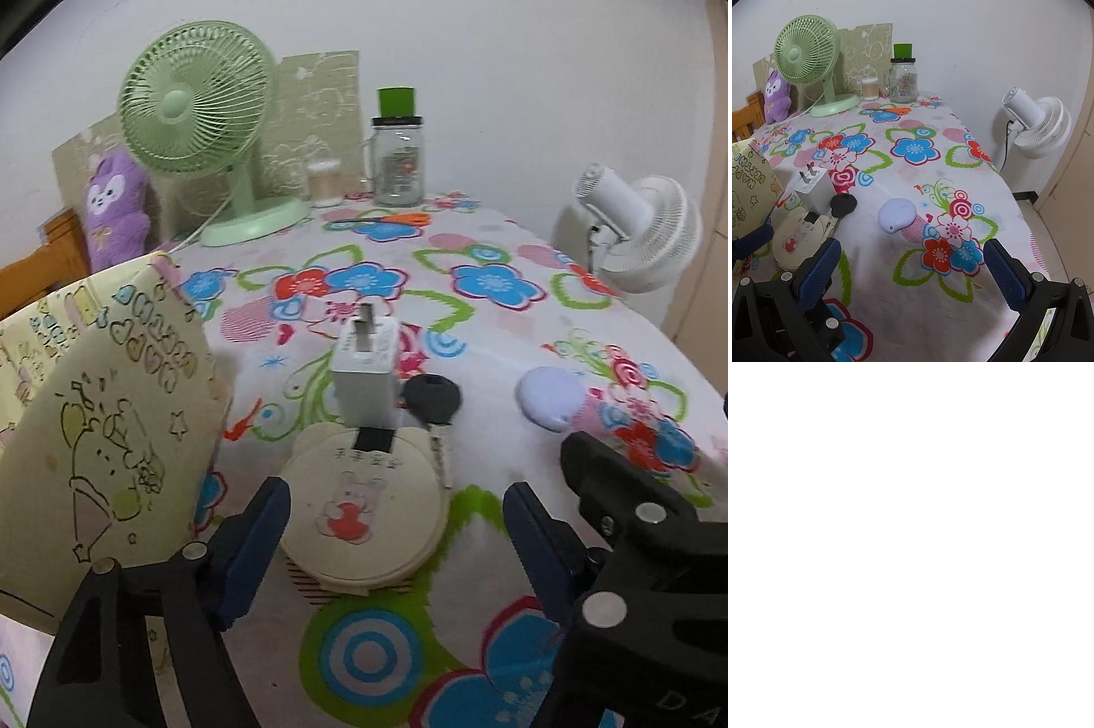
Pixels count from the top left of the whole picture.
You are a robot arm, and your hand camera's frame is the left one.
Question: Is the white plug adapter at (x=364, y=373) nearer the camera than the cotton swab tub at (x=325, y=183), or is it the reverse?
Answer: The white plug adapter

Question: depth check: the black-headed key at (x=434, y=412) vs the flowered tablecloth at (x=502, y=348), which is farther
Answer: The flowered tablecloth

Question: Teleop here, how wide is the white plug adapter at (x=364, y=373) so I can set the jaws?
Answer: Around 27 mm

